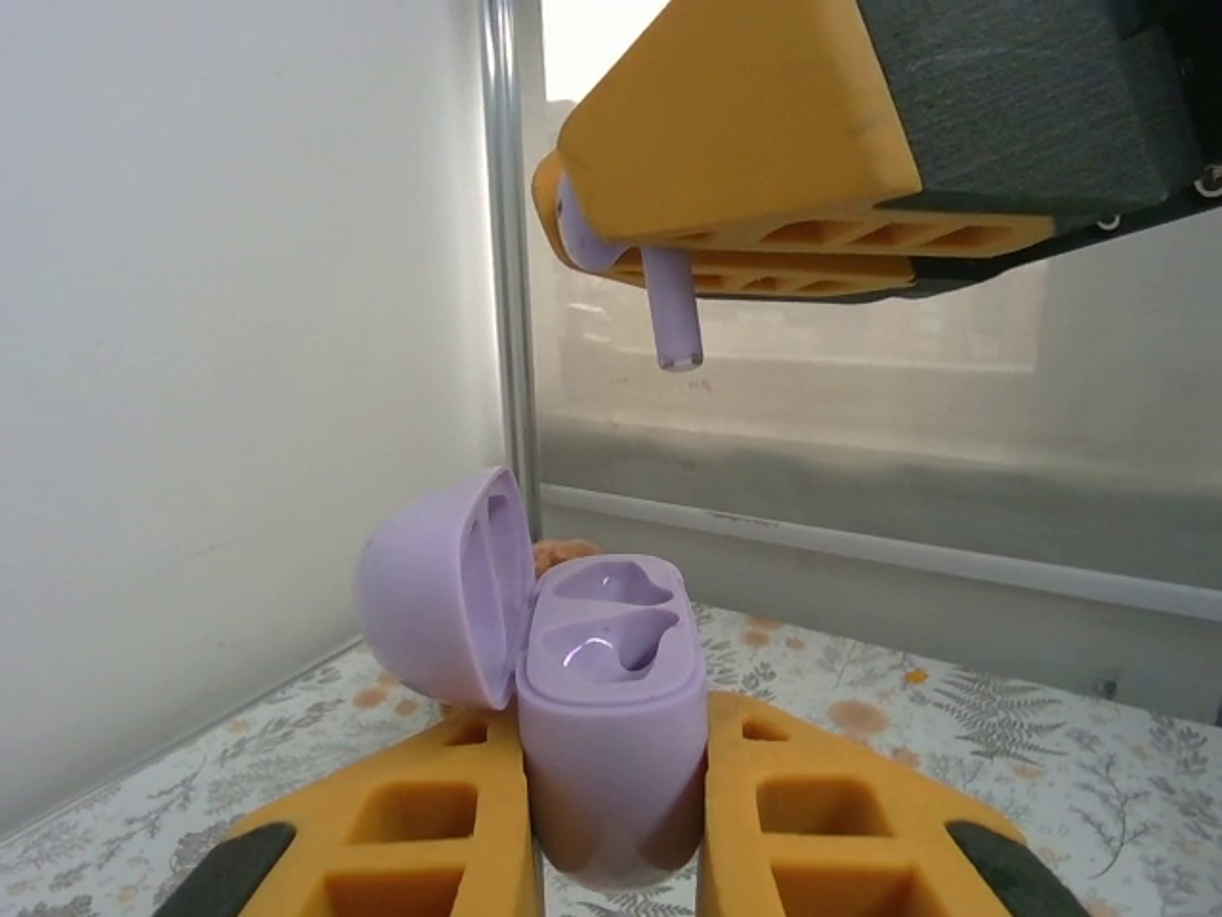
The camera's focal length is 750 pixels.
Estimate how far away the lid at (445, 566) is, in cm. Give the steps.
Real span: about 2.3 cm
Edge pixels: (433, 696), (454, 487)
Span in the image = sqrt((454 - 433)^2 + (696 - 487)^2) = 210 px
Depth = focal length * real span / span in the image = 750 * 2.3 / 210 = 8.2 cm
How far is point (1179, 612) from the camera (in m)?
0.672
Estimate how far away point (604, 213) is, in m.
0.093
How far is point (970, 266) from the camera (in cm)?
12.5
